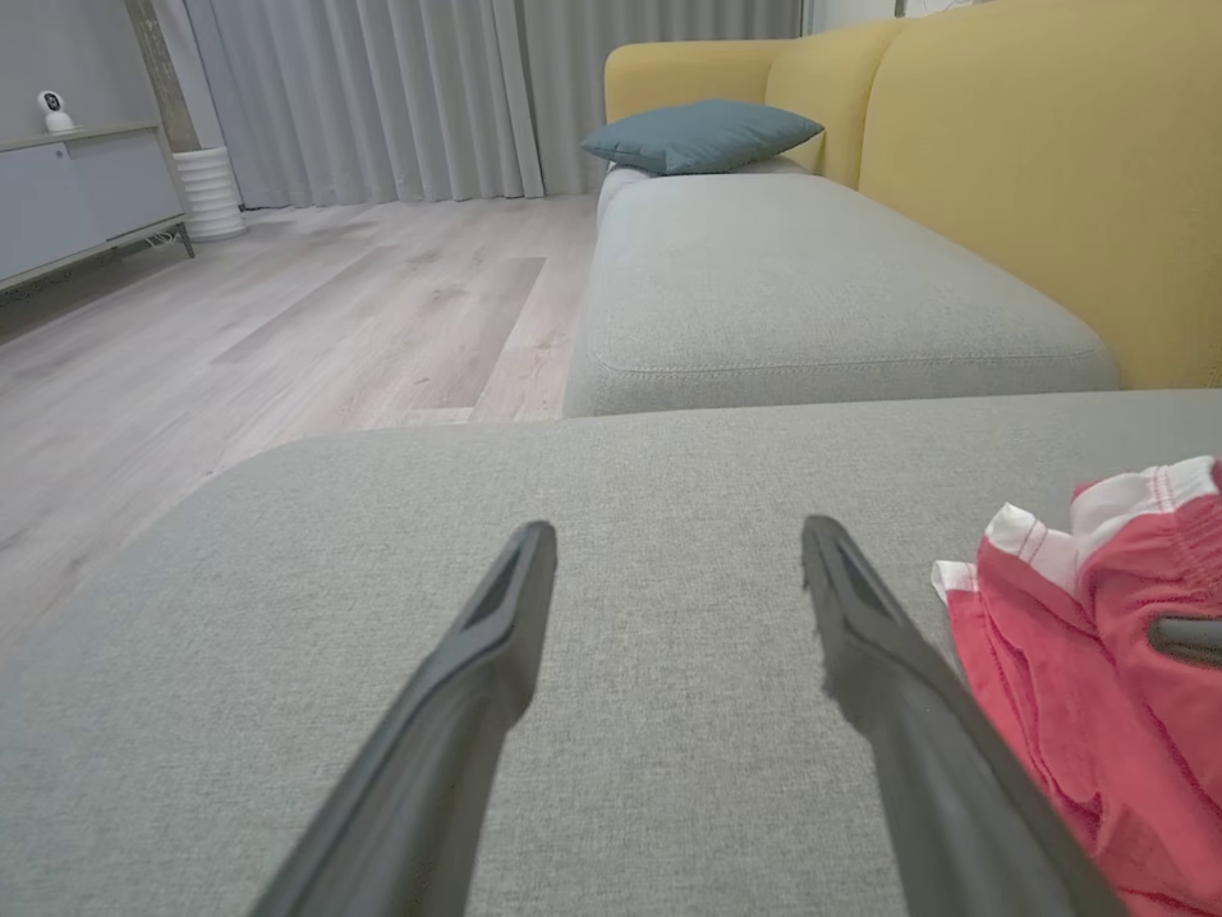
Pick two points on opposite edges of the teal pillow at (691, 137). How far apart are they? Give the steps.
Real span ≈ 64.6 cm
Edge pixels: (584, 142), (820, 131)
Apparent span = √((820 − 584)² + (142 − 131)²) = 236 px
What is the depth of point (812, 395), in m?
0.59
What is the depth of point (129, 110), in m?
2.53
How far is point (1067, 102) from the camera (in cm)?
73.3
